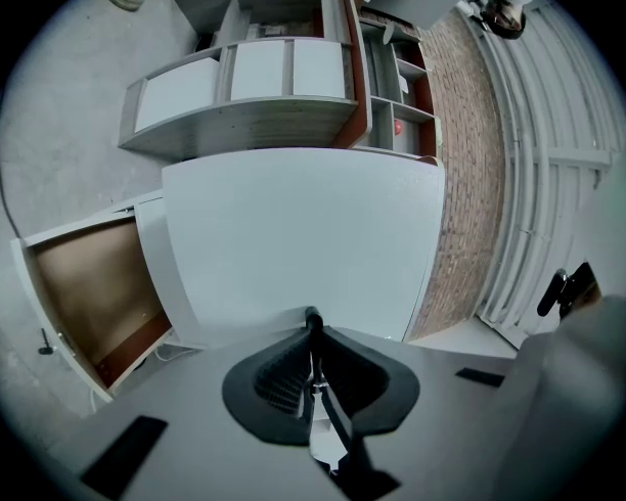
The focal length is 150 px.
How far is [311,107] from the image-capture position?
0.307 meters

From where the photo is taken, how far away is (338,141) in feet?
1.559

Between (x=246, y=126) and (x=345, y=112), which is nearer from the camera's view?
(x=345, y=112)

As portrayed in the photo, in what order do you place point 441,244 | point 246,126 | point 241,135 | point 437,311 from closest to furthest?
point 246,126
point 241,135
point 441,244
point 437,311

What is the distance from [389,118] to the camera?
1.763 ft

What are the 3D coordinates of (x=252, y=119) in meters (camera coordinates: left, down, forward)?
(0.171, -0.369, 0.341)

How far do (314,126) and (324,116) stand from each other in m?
0.079

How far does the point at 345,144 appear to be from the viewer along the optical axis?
41.3 centimetres

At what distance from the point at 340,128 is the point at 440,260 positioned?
111.1 cm

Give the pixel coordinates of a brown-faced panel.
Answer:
(89,295)

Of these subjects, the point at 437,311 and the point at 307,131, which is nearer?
the point at 307,131

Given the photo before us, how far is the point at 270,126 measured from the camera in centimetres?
40.1

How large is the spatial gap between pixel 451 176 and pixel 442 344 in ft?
4.907

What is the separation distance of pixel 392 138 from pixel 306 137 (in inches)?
15.25

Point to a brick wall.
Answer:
(470, 141)

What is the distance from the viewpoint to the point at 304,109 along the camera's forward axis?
0.317m

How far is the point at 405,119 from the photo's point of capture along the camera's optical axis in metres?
0.609

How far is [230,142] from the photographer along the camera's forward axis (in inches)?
19.36

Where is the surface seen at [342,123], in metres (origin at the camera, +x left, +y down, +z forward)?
(-0.087, -0.388, 0.388)
